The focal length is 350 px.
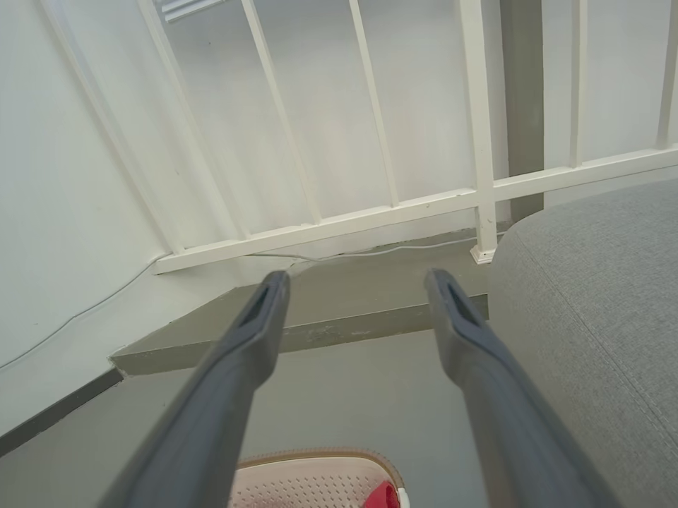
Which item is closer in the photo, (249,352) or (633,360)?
(249,352)

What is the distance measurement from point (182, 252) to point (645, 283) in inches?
36.58

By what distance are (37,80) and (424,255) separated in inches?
38.23

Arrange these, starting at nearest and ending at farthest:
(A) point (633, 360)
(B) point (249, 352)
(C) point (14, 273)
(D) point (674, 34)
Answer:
(B) point (249, 352) → (A) point (633, 360) → (D) point (674, 34) → (C) point (14, 273)

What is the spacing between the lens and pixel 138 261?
2.964ft

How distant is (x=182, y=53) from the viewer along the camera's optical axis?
0.90 m

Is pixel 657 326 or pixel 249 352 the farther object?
pixel 657 326

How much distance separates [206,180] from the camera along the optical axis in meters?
0.96

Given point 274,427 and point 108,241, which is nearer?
point 274,427

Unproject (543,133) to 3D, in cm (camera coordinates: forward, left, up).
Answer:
(87.5, -53.2, 31.2)

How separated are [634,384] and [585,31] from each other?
683mm

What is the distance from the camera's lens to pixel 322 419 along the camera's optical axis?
655mm

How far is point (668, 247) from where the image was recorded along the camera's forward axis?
299mm

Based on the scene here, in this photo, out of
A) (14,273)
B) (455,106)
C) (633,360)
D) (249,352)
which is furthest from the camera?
(455,106)

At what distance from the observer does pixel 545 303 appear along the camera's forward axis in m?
0.35

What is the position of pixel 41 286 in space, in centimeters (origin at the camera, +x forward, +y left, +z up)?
(79.0, 68.5, -7.4)

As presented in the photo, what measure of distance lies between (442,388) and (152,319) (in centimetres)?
78.2

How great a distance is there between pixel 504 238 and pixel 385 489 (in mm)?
359

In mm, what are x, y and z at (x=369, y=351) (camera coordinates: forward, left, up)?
(777, -69, -220)

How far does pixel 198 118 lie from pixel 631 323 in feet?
2.66

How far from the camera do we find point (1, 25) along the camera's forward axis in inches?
25.81

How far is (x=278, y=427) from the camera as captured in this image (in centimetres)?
66.6

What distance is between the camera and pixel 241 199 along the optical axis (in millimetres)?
1079
